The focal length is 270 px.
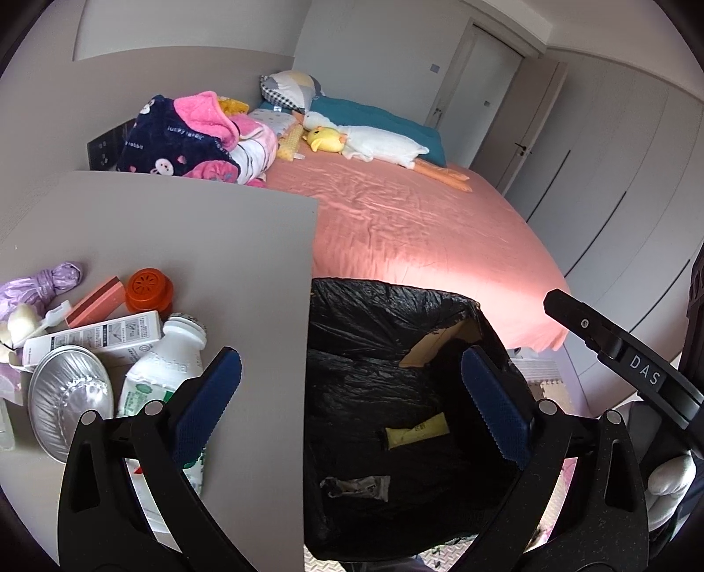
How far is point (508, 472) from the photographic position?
31.6cm

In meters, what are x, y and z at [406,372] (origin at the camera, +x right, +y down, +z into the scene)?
(0.116, 0.199, 0.561)

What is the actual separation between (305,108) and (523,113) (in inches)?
88.06

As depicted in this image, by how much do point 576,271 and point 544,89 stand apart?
1.80 meters

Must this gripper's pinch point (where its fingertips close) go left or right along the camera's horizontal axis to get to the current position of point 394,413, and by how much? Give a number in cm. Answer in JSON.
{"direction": "right", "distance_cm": 8.1}

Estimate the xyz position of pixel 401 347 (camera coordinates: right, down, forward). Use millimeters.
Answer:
(96, 134, 528)

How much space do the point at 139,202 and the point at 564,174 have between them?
8.844 ft

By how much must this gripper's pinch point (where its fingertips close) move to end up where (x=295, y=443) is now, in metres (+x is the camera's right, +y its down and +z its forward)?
(-0.039, 0.076, 0.027)

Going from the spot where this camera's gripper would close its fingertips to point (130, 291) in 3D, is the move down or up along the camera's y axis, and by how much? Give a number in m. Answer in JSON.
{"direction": "up", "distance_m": 0.027}

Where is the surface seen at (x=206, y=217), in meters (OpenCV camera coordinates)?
(-0.175, -0.075, 0.283)

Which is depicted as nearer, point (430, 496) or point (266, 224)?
point (266, 224)

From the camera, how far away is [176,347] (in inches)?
5.45

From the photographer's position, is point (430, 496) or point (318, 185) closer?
point (430, 496)

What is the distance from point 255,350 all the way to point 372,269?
675mm

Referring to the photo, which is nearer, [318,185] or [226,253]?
[226,253]

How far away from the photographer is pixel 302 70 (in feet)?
6.74

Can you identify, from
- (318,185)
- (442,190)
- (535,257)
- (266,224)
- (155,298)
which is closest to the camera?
(155,298)

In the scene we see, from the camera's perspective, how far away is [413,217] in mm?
1084

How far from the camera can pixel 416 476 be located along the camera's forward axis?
382 millimetres

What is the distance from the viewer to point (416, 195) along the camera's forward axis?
125.2 cm

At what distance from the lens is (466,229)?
1.16 m

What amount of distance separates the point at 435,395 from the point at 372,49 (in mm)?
2889

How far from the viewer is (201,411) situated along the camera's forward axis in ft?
0.23

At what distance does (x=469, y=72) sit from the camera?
111.62 inches

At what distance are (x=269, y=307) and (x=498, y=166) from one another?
3.04m

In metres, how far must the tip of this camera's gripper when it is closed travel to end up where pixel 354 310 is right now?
0.30

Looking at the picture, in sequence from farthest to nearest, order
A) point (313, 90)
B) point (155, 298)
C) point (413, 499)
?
point (313, 90) → point (413, 499) → point (155, 298)
